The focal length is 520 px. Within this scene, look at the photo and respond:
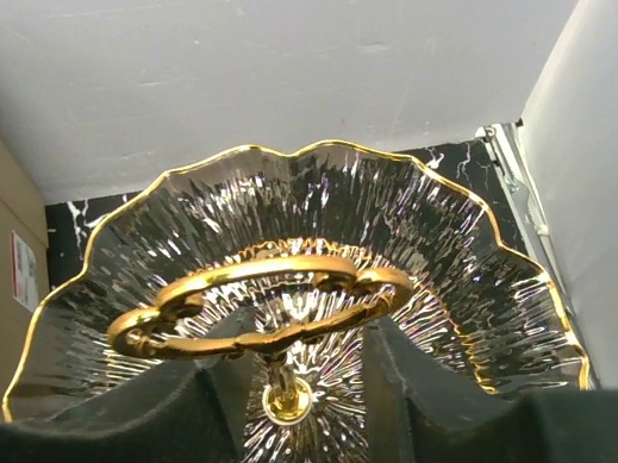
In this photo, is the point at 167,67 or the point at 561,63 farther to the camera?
the point at 561,63

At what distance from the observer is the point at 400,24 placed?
1.294 ft

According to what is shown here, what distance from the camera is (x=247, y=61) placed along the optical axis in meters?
0.399

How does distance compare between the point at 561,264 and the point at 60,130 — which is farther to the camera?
the point at 561,264

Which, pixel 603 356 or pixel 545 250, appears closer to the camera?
pixel 603 356

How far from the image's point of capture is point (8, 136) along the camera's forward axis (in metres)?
0.410

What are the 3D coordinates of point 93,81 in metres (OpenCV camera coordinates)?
(-0.157, -0.109, 0.388)

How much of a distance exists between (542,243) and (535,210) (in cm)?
3.7

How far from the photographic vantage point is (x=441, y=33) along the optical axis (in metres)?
0.410

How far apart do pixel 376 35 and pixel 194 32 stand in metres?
0.135

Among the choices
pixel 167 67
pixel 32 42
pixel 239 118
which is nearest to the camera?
pixel 32 42

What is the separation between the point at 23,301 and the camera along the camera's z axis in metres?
0.353

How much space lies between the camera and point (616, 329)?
1.320 feet

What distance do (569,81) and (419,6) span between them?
0.496 feet

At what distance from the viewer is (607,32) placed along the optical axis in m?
0.377

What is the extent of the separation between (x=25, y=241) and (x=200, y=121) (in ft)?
0.535

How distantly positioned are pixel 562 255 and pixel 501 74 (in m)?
0.174

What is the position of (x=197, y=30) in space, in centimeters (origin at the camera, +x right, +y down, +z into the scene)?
(-7.7, -13.9, 36.8)

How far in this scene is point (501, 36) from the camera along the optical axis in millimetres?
423

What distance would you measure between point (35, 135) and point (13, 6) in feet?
0.361

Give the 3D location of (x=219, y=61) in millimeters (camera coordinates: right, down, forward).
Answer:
(-66, -126, 393)

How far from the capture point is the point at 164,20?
1.174 ft

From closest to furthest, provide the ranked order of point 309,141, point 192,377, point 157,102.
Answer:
point 192,377
point 157,102
point 309,141
